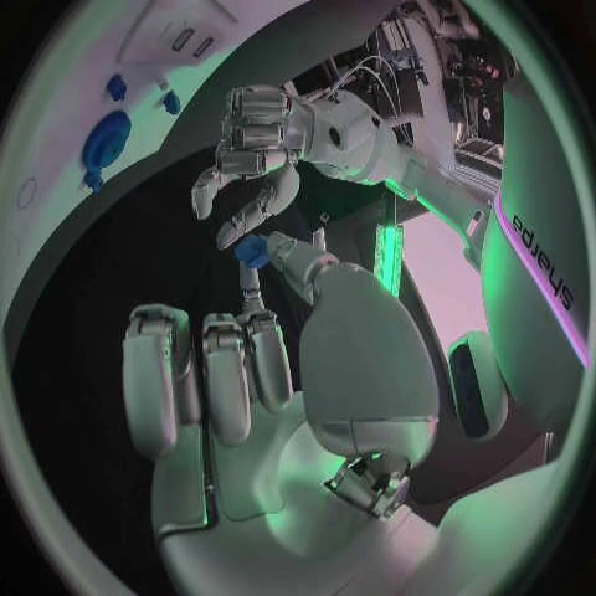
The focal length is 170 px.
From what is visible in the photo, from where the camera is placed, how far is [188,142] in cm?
29.9

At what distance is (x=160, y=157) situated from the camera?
24.4 centimetres

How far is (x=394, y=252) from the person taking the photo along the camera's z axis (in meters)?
0.657
